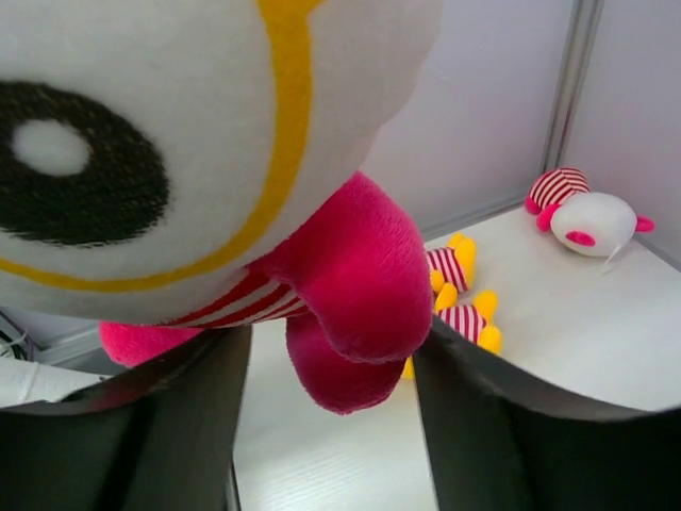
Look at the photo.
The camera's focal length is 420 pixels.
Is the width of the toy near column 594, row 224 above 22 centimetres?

nope

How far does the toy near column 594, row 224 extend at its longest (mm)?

175 millimetres.

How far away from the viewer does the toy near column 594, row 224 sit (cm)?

61.5 centimetres from the camera.

